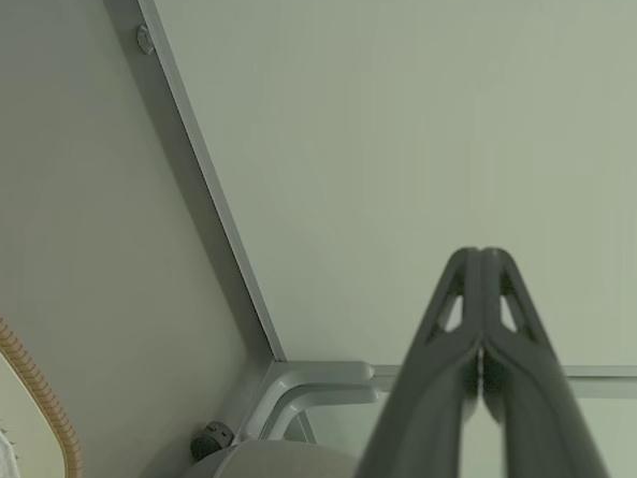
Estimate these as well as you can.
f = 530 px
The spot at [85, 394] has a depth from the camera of 71.3 cm.
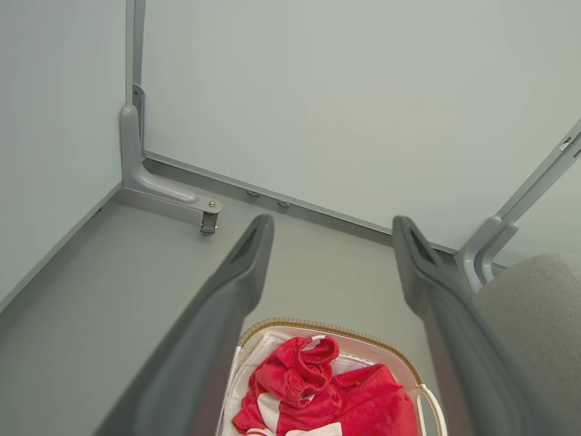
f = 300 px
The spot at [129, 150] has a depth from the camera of 63.0 cm.
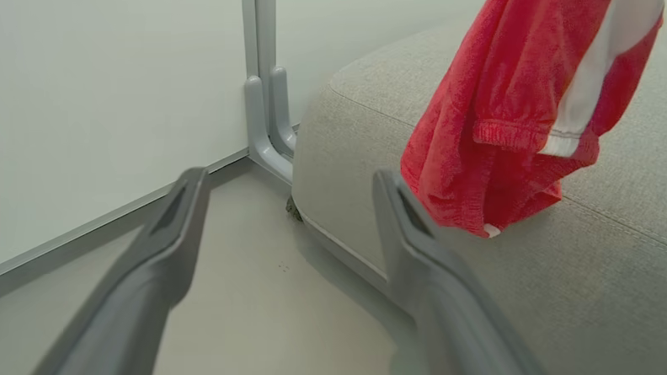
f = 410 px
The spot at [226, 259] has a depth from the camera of 73.4 cm.
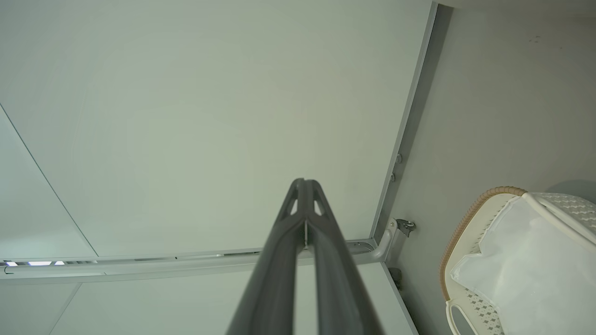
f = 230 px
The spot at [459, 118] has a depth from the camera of 60.7 cm.
